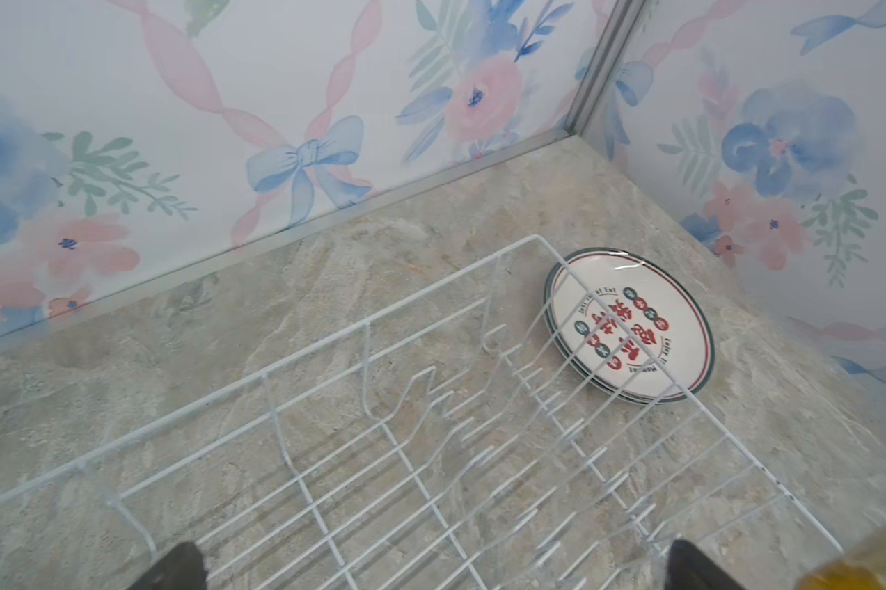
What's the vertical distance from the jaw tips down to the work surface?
316 mm

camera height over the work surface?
420 mm

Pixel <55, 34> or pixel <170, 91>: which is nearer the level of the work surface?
pixel <170, 91>

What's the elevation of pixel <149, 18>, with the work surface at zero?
223 mm

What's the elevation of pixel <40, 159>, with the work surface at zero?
138 mm

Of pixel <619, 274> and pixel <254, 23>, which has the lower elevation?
pixel <619, 274>

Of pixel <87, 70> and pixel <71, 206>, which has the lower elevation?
pixel <71, 206>

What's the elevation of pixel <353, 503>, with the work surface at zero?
0 mm

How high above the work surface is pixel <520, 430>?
0 mm

